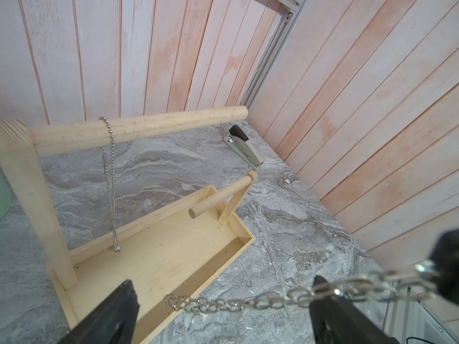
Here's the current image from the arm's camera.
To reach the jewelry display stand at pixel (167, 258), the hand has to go left.
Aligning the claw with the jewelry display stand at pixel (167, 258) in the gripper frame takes 0.097 metres to the left and 0.186 metres down.
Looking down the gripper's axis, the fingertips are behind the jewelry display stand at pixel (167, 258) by 0.178 metres.
